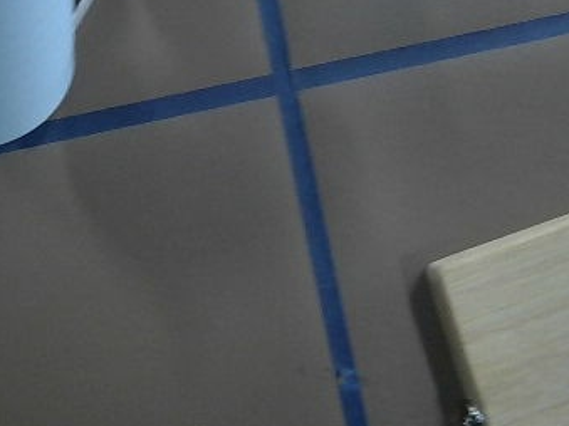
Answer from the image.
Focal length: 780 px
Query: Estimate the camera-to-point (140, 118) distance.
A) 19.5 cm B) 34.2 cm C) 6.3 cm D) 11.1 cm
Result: B)
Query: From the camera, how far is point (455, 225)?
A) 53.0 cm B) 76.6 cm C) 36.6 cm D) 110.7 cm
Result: C)
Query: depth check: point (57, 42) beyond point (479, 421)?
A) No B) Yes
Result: A)
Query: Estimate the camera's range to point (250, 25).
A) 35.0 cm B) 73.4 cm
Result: A)
